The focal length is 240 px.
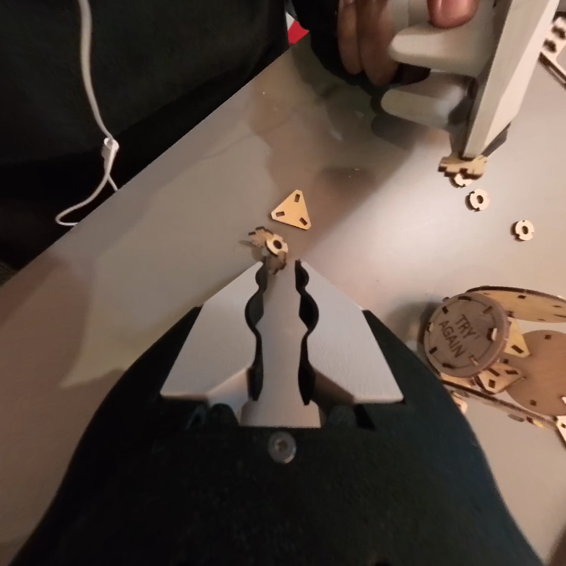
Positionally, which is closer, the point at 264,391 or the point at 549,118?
the point at 264,391

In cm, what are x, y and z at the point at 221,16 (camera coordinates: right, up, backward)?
(-4.2, 17.9, -16.0)

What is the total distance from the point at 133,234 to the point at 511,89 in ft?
0.666

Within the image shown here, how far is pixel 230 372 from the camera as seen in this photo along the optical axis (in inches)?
2.72

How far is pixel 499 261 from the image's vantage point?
0.197m

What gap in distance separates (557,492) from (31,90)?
442mm

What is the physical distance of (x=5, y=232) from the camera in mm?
173

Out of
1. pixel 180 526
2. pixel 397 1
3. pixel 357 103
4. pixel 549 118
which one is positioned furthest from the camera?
pixel 549 118

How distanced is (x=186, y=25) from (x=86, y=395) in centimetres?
24.1

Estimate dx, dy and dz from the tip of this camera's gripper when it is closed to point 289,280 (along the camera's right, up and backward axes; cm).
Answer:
(0.5, -1.3, -1.8)

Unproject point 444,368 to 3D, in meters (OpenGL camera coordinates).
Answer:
(0.098, -0.052, -0.145)

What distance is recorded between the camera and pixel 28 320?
0.472 ft

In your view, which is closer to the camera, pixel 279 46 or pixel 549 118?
pixel 279 46

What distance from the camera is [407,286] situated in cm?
18.4

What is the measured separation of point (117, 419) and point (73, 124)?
169mm

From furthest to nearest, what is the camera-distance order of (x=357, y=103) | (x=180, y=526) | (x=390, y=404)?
(x=357, y=103), (x=390, y=404), (x=180, y=526)

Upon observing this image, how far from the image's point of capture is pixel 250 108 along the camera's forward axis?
0.570 feet

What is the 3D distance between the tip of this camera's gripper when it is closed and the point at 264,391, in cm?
9.0

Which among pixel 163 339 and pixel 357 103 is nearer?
pixel 163 339

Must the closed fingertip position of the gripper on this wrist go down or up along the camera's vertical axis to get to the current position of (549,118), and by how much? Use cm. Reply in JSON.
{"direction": "up", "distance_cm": 13.3}

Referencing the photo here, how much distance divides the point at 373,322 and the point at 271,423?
117mm

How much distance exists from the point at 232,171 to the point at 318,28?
0.388 feet

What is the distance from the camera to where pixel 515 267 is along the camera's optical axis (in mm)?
199

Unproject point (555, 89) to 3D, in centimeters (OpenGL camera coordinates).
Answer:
(24.8, 17.6, -21.6)

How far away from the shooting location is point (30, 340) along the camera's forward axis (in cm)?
14.4

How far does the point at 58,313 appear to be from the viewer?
5.78 inches

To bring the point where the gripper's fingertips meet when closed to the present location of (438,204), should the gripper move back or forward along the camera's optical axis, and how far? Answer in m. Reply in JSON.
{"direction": "forward", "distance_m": 0.039}
